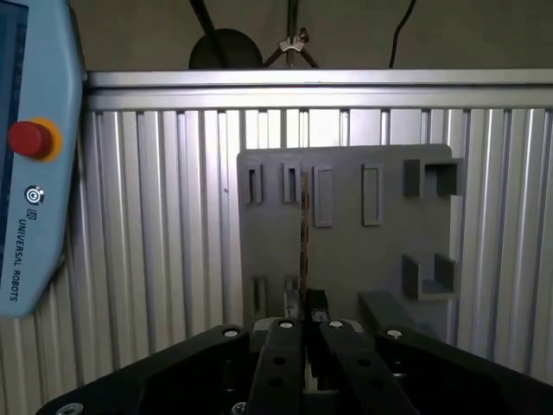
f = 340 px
Question: How big is the depth gap between the spot at (x=431, y=190) and the red button seen at (x=30, y=139)? (in centimetres) Round it.
Answer: That's about 6 centimeters.

Question: Is the pale blue pendant seen at (x=39, y=225) less than 20 centimeters away from where the picture was taken?
Answer: No.

Question: I'd like the distance from the camera to the spot at (x=508, y=47). (in centimetres) Round it.
Answer: That's 114 centimeters.

Question: How far is the spot at (x=238, y=169) to the pale blue pendant seen at (x=39, y=225)? (in centimetres) Round it.
Answer: It's about 19 centimeters.

Question: Quick one: depth of the spot at (x=472, y=212)? (in centimetres) Round it.
Answer: About 34 centimeters.

Question: What's the depth of the spot at (x=511, y=392) in this frame? (in centimetres) Round it.
Answer: About 8 centimeters.

Question: Estimate the distance that separates the red button seen at (x=30, y=139) and the spot at (x=98, y=345). (in centimetres) Round it.
Answer: My estimate is 22 centimeters.

